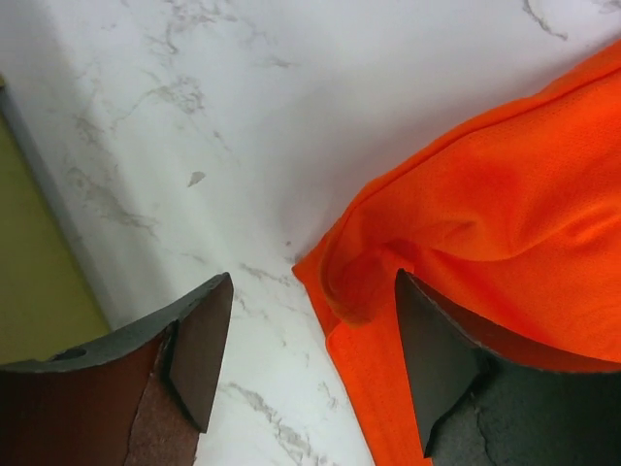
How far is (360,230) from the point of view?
0.18 meters

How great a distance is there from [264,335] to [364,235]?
9.2 centimetres

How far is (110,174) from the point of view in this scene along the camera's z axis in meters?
0.22

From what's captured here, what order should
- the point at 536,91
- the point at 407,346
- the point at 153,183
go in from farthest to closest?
1. the point at 153,183
2. the point at 536,91
3. the point at 407,346

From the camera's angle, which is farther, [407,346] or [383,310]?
[383,310]

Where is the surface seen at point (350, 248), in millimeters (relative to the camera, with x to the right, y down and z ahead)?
(17, 7, 185)

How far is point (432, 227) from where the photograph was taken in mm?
176

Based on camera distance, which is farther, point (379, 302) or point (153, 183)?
point (153, 183)

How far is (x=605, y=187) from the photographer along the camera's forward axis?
6.28 inches

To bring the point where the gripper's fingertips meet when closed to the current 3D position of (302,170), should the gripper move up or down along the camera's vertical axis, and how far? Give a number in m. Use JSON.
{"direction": "up", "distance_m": 0.051}

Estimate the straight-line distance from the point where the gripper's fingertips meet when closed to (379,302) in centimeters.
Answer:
5.8

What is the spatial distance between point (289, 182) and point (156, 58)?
0.312 feet

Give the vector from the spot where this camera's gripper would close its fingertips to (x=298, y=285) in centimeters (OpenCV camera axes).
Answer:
(-0.8, 1.0, 6.4)

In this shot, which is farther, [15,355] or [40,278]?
[40,278]

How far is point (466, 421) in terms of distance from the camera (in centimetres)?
8.3

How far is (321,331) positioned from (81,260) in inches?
6.31

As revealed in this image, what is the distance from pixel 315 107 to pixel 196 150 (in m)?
0.07

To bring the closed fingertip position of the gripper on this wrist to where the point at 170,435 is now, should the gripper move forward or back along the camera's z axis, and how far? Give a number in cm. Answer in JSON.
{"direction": "back", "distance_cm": 6.1}

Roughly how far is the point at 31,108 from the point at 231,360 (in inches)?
7.55

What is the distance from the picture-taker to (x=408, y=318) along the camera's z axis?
13.4cm

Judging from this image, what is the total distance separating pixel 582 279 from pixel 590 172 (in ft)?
0.17

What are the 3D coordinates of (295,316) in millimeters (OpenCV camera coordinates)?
(-12, 47, 219)

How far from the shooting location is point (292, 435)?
242 millimetres

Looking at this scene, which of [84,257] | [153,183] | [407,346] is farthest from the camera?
[84,257]

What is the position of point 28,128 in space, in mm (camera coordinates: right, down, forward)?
(-172, -63, 225)

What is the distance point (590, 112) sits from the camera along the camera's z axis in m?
0.15

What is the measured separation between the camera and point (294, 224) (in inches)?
8.04
